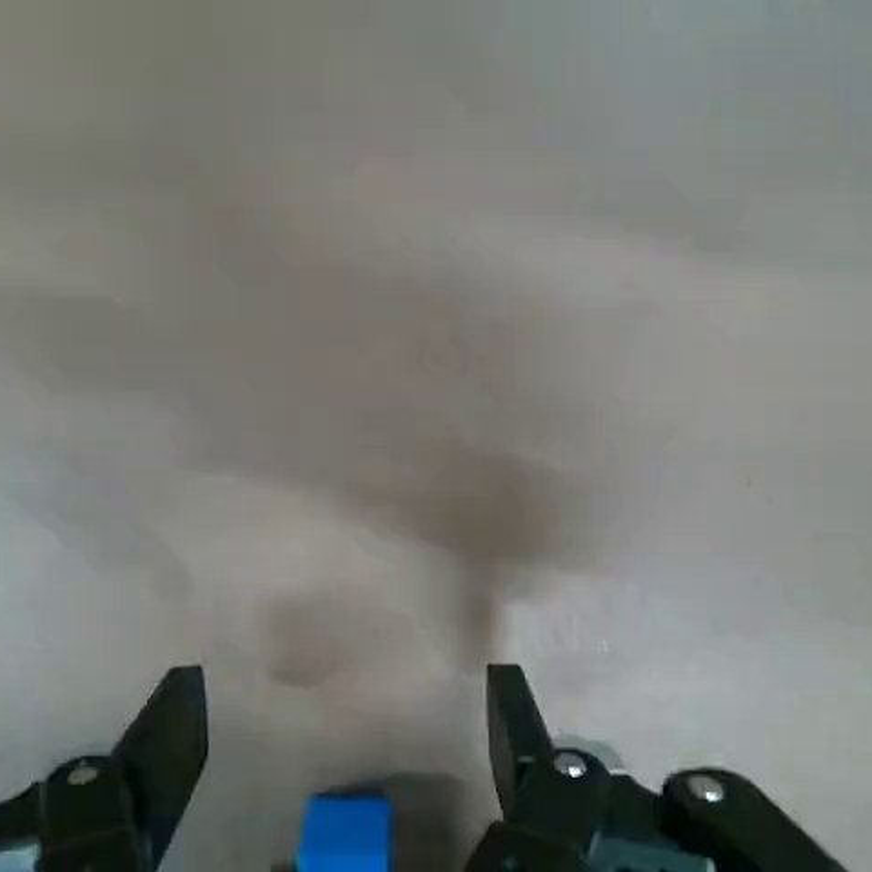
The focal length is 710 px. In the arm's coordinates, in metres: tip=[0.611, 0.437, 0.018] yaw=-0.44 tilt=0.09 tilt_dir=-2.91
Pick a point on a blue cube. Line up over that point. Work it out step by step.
Blue cube: pixel (346, 831)
Where the gripper would land: (355, 665)
Gap right in the image ≈ -0.001 m
Gap up in the image ≈ -0.031 m
Image right, in the arm's axes = (cos(yaw), sin(yaw)) = (cos(-0.44), sin(-0.44)) = (0.905, -0.426)
Image up, in the arm's axes = (-sin(yaw), cos(yaw)) = (0.426, 0.905)
Move = gap right × image right + gap up × image up = -0.001 × (0.905, -0.426) + (-0.031) × (0.426, 0.905) = (-0.014, -0.028) m
Goal = tip + move = (0.611, 0.437) + (-0.014, -0.028) = (0.597, 0.409) m
Length of the move = √((-0.014)² + (-0.028)²) = 0.031 m
Lined up before moving (within 0.02 m)? 0.031 ≥ 0.02, so no
